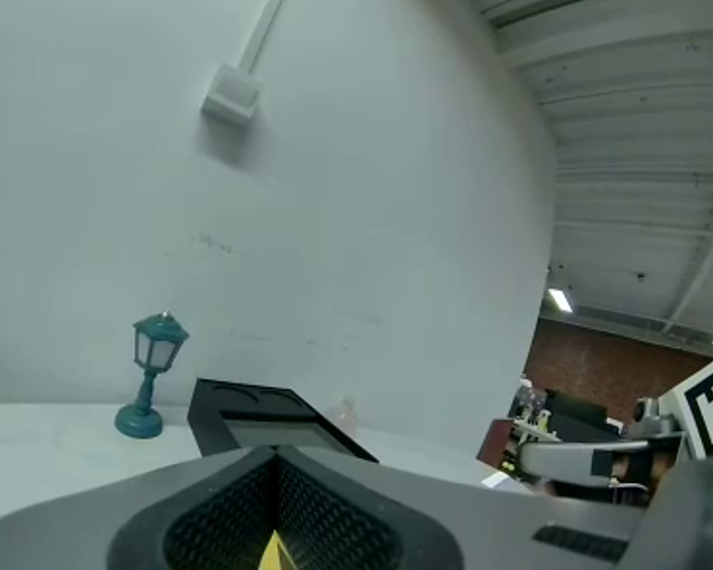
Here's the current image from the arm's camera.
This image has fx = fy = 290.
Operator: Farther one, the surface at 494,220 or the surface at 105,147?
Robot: The surface at 494,220
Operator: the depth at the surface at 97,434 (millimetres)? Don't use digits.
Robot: Two hundred fifty-nine millimetres
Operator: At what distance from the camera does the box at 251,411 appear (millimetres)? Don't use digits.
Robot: Three hundred ninety-six millimetres
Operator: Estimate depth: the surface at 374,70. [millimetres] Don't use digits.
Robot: Six hundred ninety-six millimetres
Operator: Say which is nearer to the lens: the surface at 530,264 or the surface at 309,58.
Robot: The surface at 309,58
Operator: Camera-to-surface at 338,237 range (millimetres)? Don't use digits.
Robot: Six hundred fifty-nine millimetres
